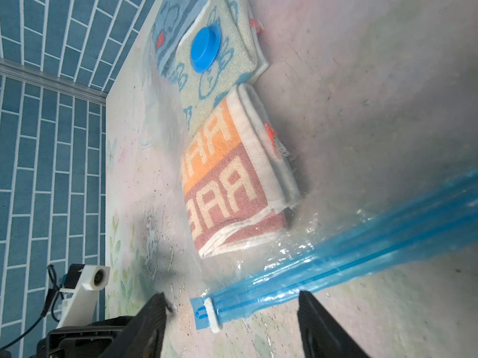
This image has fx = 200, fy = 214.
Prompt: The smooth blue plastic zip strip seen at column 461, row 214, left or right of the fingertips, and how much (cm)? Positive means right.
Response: +12.9

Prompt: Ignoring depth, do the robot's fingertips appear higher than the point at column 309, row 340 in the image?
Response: yes

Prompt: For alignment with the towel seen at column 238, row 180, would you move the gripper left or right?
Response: right

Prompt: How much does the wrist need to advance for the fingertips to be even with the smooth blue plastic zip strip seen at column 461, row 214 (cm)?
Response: 3.1

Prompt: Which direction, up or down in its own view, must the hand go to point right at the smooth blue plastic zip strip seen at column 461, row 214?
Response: up

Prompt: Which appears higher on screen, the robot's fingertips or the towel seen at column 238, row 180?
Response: the towel seen at column 238, row 180

